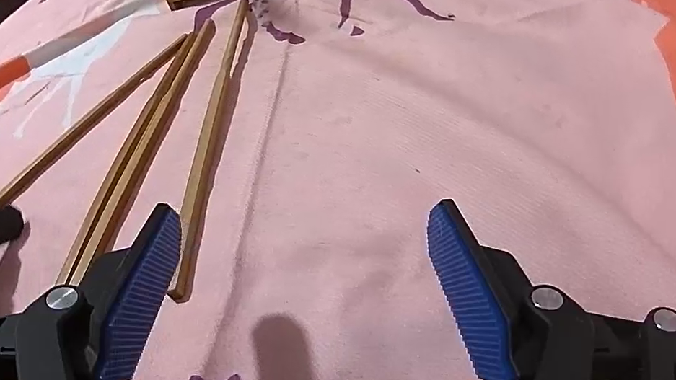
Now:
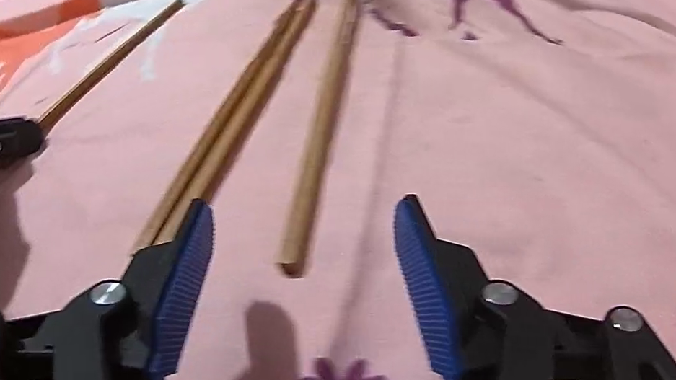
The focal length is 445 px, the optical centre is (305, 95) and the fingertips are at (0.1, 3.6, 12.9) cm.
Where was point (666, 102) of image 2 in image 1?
[571, 58]
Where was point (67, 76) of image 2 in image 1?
[3, 141]
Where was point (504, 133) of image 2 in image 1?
[382, 128]
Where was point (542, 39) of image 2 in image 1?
[432, 18]
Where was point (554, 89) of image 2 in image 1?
[441, 69]
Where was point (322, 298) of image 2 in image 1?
[200, 320]
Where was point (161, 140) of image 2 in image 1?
[80, 188]
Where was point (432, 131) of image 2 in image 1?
[309, 138]
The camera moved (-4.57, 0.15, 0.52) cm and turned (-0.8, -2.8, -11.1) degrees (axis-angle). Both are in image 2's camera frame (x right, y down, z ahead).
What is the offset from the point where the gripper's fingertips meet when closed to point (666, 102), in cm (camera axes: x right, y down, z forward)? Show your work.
Same point in image 1: (571, 58)
Lens distortion: too large to triangulate
Depth by eye ≈ 16.2 cm
Right of the camera ≈ 17.4 cm
Down from the camera ≈ 0.4 cm
From the fingertips = (right, down, depth) − fingertips = (17.4, 0.4, 16.2) − (0.1, 3.6, 12.9) = (17.3, -3.2, 3.3) cm
Between the fingers? no
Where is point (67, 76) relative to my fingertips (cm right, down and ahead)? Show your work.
Same point in image 1: (3, 141)
Lens distortion: too large to triangulate
Depth by eye ≈ 27.1 cm
Right of the camera ≈ -16.1 cm
Down from the camera ≈ -1.3 cm
From the fingertips = (right, down, depth) − fingertips = (-16.1, -1.3, 27.1) − (0.1, 3.6, 12.9) = (-16.2, -4.9, 14.2) cm
Between the fingers? no
